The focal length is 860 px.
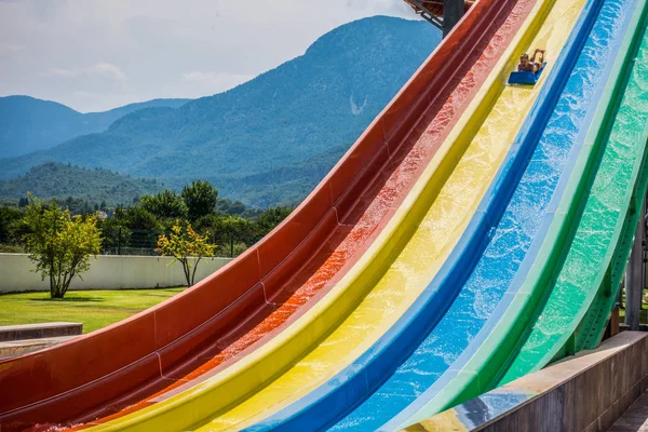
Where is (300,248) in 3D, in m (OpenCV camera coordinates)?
(-0.25, 0.35, 9.18)

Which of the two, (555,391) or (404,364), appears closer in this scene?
(555,391)

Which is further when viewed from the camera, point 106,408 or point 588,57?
point 588,57

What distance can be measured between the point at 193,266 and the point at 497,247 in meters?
19.0

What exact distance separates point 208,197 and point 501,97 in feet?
196

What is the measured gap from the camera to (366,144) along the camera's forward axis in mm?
10633

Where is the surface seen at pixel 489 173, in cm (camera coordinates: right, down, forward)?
(191, -49, 988)

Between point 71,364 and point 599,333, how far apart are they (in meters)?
4.41

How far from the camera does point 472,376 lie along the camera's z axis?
651 centimetres

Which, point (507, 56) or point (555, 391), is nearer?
point (555, 391)

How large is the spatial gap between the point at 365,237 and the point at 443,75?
4033mm

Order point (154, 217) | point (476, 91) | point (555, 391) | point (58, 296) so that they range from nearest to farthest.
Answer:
point (555, 391) → point (476, 91) → point (58, 296) → point (154, 217)

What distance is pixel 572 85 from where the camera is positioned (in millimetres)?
11633

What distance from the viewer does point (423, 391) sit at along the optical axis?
21.9ft

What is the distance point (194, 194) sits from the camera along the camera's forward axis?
68.8 metres

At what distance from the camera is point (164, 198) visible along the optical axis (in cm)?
6875

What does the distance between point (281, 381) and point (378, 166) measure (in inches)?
163

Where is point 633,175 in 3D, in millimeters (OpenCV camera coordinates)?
(3253, -426, 9016)

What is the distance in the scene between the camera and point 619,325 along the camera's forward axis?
9125 millimetres

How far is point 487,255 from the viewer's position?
8609mm

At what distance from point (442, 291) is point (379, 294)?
0.62 meters

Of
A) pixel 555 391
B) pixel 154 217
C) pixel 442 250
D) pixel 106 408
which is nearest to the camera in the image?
pixel 555 391

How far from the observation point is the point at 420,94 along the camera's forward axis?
1187 cm
